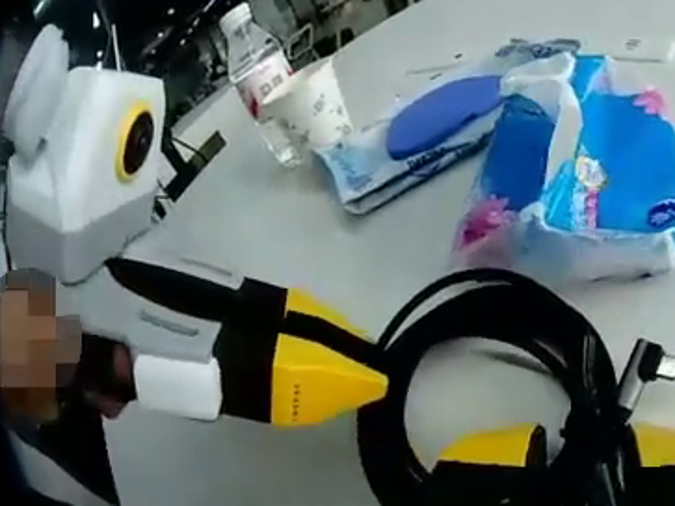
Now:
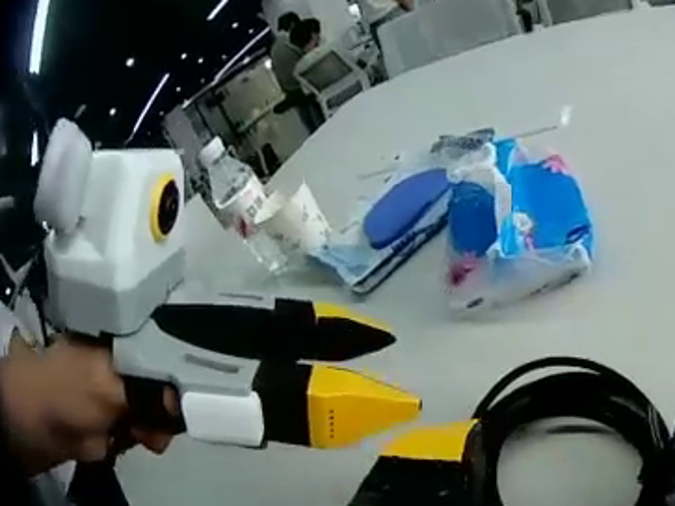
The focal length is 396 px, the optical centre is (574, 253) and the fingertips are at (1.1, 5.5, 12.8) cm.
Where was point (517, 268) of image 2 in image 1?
[563, 245]
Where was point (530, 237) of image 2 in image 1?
[595, 199]
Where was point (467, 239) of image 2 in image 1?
[502, 178]
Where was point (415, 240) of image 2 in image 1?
[441, 160]
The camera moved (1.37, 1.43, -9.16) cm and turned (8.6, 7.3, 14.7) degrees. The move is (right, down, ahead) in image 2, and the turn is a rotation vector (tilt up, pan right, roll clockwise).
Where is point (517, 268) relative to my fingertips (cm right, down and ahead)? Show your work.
In image 1: (563, 245)
Lens distortion: small
With the camera's turn undone = (563, 245) rotated by (-8.6, -7.3, -14.7) degrees = (518, 314)
Disparity in y = 314 - 268 = 46 px
Pixels from centre = 314 - 253 = 61 px
Depth = (focal length * move down - pixels from centre * move ahead) / disparity = (396 * 1.43 - 61 * (-9.16)) / 46 = (566.28 - (-558.76)) / 46 = 1125.04 / 46 = 24.5 cm
Right of the camera = (x - centre x) * depth / focal length = (517 - 574) * 24.5 / 396 = -3.5 cm
Down from the camera = (y - centre y) * depth / focal length = (268 - 253) * 24.5 / 396 = 0.9 cm
Offset = (right, down, depth) - fingertips = (-3.5, 0.9, 24.5) - (1.1, 5.5, 12.8) = (-4.6, -4.6, 11.7) cm
Between the fingers? no
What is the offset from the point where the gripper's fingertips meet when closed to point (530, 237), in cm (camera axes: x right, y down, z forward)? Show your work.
In image 1: (595, 199)
Lens distortion: small
With the camera's turn undone = (595, 199) rotated by (-8.6, -7.3, -14.7) degrees = (538, 261)
Disparity in y = 261 - 237 = 24 px
Pixels from centre = 261 - 253 = 8 px
Depth = (focal length * move down - pixels from centre * move ahead) / disparity = (396 * 1.43 - 8 * (-9.16)) / 24 = (566.28 - (-73.28)) / 24 = 639.56 / 24 = 26.6 cm
Right of the camera = (x - centre x) * depth / focal length = (530 - 574) * 26.6 / 396 = -3.0 cm
Down from the camera = (y - centre y) * depth / focal length = (237 - 253) * 26.6 / 396 = -1.1 cm
Offset = (right, down, depth) - fingertips = (-3.0, -1.1, 26.6) - (1.1, 5.5, 12.8) = (-4.1, -6.6, 13.8) cm
Between the fingers? no
